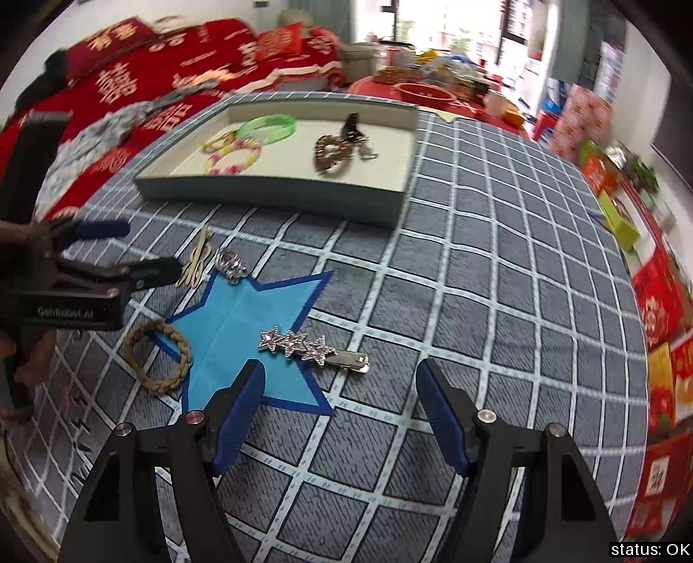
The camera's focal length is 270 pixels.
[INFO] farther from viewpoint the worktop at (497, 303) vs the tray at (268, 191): The tray
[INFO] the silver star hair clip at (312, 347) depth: 14 cm
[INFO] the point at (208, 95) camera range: 85 cm
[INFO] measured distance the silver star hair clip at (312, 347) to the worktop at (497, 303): 12 cm
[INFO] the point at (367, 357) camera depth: 14 cm
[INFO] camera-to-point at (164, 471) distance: 10 cm
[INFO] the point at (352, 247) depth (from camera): 18 cm
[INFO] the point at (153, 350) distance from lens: 14 cm
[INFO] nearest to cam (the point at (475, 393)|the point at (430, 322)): The point at (475, 393)
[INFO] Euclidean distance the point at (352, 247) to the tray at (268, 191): 8 cm
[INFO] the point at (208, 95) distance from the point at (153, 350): 127 cm
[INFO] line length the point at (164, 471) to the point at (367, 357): 14 cm
